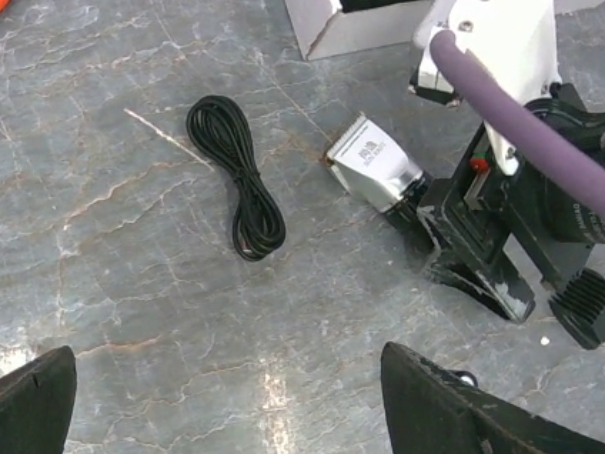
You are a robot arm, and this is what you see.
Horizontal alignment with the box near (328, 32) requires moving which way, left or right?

right

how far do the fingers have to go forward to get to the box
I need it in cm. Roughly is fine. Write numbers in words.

twenty-eight centimetres

